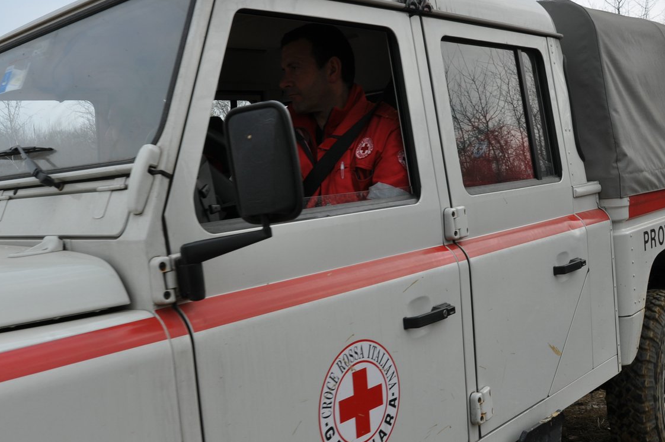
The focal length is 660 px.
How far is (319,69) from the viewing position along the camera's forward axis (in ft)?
8.01

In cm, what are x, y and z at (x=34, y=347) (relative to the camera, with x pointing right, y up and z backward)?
(-60, -25, -129)

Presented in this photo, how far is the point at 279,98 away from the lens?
3.41 m

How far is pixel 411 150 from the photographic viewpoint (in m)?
2.22

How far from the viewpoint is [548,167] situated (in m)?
2.97

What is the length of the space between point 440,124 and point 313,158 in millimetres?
461

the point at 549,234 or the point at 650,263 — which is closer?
the point at 549,234

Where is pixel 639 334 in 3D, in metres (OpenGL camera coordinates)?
(1.50, -0.55, -3.29)

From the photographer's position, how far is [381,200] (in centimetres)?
213

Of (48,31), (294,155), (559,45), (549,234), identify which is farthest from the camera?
(559,45)

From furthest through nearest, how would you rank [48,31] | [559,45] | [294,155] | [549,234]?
[559,45] → [549,234] → [48,31] → [294,155]

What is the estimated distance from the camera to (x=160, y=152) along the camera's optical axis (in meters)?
1.53

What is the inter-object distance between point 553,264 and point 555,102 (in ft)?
2.67

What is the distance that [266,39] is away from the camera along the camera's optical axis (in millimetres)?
2729

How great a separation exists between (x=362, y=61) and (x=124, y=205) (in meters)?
1.41

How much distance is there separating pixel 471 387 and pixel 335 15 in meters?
1.32

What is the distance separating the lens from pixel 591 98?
3169 mm

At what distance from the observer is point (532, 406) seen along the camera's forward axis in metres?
2.62

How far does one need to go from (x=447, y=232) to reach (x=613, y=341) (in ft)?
4.53

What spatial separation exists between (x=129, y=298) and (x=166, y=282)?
11cm

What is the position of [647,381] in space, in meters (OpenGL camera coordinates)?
(1.58, -0.80, -3.38)

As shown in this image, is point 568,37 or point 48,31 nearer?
point 48,31

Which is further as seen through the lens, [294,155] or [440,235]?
[440,235]
